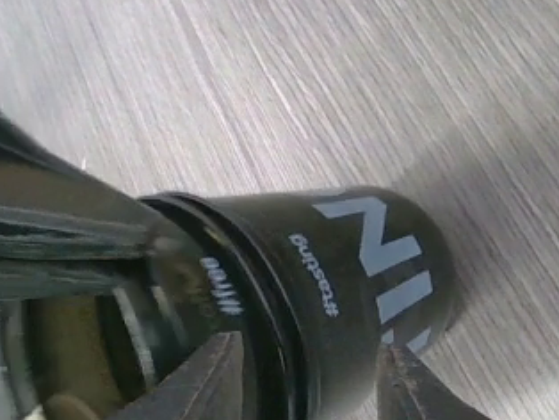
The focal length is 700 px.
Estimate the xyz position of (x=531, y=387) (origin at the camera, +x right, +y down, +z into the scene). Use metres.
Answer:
(0.084, 0.059, 0.224)

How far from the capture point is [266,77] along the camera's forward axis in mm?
326

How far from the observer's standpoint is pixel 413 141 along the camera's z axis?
265 millimetres

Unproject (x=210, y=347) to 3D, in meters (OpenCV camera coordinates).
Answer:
(-0.013, 0.027, 0.134)

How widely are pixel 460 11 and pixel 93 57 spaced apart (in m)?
0.259

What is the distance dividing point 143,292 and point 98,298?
5.4 cm

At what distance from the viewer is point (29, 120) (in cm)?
50.1

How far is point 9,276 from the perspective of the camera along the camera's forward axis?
13.4 centimetres

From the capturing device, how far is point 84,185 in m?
0.152

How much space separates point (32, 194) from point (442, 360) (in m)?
0.165

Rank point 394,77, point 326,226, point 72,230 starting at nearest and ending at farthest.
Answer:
point 72,230 < point 326,226 < point 394,77

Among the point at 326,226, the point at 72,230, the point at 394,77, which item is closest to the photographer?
the point at 72,230

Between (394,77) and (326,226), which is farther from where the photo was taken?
(394,77)

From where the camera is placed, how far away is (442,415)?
9.6 cm

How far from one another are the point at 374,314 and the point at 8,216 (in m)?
0.101

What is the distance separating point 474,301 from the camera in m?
0.242

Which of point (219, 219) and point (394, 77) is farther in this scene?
point (394, 77)

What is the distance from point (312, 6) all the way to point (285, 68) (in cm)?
2.9

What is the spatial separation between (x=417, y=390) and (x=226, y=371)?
3.6 centimetres

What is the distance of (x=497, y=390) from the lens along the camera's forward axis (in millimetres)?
232

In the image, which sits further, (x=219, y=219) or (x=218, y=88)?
(x=218, y=88)

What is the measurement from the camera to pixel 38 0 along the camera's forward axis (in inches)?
19.64

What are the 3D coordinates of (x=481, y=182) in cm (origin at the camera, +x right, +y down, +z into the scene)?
(7.1, -0.9, 24.3)
